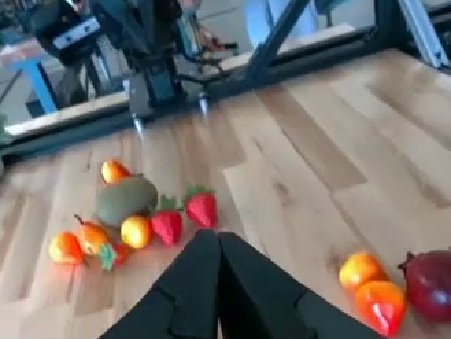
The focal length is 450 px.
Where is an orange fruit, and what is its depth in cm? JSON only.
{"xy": [362, 269], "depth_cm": 32.5}
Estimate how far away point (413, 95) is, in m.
0.563
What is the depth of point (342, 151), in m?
0.504
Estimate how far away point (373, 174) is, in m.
0.455
